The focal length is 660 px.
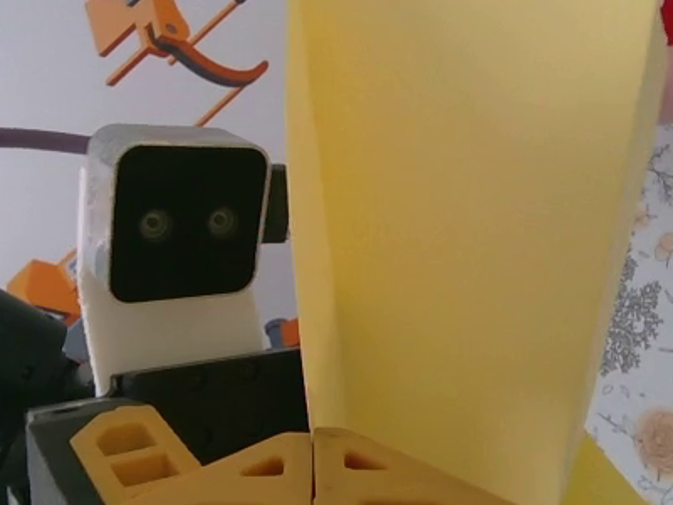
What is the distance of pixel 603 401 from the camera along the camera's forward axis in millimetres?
363

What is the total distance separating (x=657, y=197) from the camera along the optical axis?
0.36m

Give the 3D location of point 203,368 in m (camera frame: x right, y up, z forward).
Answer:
(-0.035, -0.030, 0.173)

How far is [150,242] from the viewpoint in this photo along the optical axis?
0.17 metres

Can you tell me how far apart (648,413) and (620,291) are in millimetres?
69

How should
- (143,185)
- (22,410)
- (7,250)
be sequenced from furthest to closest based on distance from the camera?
(7,250)
(22,410)
(143,185)

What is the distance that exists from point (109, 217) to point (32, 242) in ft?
1.59

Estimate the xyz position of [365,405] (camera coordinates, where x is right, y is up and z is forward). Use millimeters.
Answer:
(5, -28, 123)

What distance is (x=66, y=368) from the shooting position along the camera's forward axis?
0.23m

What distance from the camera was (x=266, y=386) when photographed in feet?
0.60

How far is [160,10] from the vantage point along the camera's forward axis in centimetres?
56.6

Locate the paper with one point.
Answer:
[477, 193]

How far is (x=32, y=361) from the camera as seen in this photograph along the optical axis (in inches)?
8.61

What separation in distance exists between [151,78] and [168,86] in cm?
1.6

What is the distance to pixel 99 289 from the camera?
16.9 cm

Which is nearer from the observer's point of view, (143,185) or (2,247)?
(143,185)

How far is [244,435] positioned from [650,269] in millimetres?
264

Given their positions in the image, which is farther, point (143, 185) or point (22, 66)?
point (22, 66)
